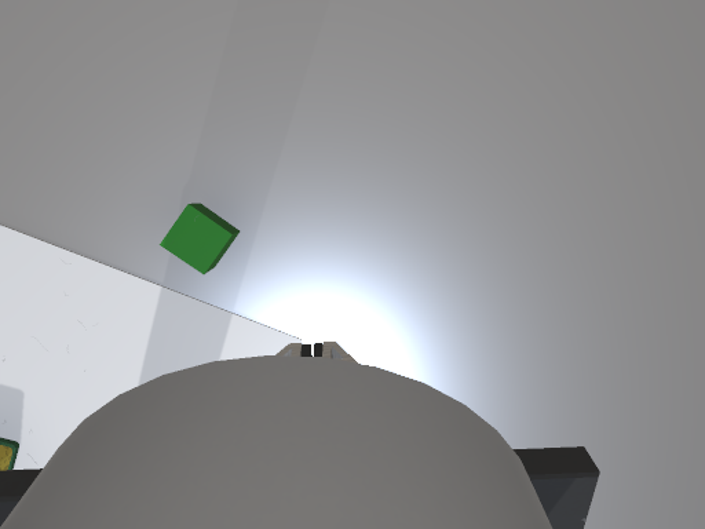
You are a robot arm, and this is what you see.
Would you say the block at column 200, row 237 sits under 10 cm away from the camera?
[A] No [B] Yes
[A]
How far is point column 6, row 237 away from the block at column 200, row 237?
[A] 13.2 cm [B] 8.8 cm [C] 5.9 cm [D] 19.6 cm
[A]
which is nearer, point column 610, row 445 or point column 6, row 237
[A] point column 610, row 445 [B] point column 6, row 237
[B]
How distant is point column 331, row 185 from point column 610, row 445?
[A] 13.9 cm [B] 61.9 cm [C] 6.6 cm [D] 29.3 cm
[D]
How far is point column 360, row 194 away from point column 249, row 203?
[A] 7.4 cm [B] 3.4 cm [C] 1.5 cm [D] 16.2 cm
[A]
